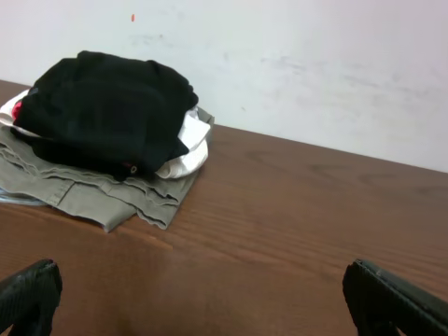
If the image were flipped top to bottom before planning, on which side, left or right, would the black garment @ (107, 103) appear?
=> Left.
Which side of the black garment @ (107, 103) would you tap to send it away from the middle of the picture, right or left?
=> Right.
